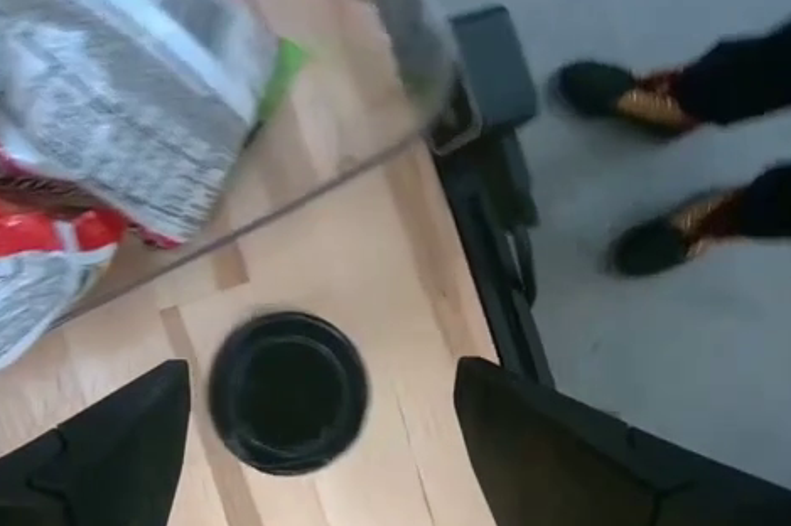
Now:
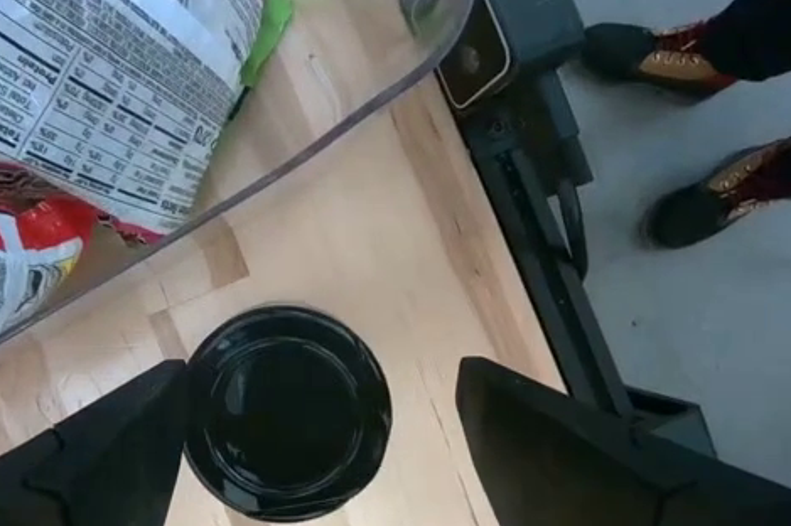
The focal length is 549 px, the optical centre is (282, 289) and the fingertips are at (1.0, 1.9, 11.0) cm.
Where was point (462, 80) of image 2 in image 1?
[441, 131]
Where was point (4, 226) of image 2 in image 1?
[66, 232]
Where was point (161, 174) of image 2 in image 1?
[185, 193]
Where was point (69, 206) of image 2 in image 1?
[108, 215]
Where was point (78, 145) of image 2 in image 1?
[125, 170]
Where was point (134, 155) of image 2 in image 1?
[166, 179]
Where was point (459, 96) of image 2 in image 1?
[438, 143]
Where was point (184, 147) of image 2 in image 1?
[206, 172]
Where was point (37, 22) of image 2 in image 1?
[109, 76]
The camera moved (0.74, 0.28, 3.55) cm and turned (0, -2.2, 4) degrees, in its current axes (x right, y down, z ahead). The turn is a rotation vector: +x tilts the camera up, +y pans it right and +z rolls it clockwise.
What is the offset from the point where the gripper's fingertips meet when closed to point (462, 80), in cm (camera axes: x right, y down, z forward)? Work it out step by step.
Same point in image 1: (441, 131)
Lens distortion: small
Corrected for the turn = (441, 131) rotated by (0, 2.2, -4) degrees = (452, 118)
Disparity in y = 118 − 80 = 38 px
Pixels from centre = 118 − 289 = -171 px
Depth = (focal length × move down − pixels from centre × move ahead) / disparity = (549 × 0.28 − (-171) × 3.55) / 38 = (153.72 − (-607.05)) / 38 = 760.77 / 38 = 20.0 cm
Right of the camera ≈ 6.7 cm
Down from the camera ≈ -7.7 cm
Offset = (right, down, depth) − fingertips = (6.7, -7.7, 20.0) − (1.0, 1.9, 11.0) = (5.7, -9.6, 9.0) cm
Between the fingers? no
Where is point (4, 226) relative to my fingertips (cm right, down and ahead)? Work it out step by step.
Same point in image 1: (66, 232)
Lens distortion: small
Corrected for the turn = (66, 232) rotated by (0, 2.2, -4) degrees = (87, 247)
Disparity in x = 87 − 4 = 83 px
Pixels from centre = 87 − 282 = -195 px
Depth = (focal length × move right − pixels from centre × move ahead) / disparity = (549 × 0.74 − (-195) × 3.55) / 83 = (406.26 − (-692.25)) / 83 = 1098.51 / 83 = 13.2 cm
Right of the camera = (x − centre x) × depth / focal length = (4 − 282) × 13.2 / 549 = -6.7 cm
Down from the camera = (y − centre y) × depth / focal length = (226 − 289) × 13.2 / 549 = -1.5 cm
Offset = (right, down, depth) − fingertips = (-6.7, -1.5, 13.2) − (1.0, 1.9, 11.0) = (-7.7, -3.4, 2.2) cm
Between the fingers? no
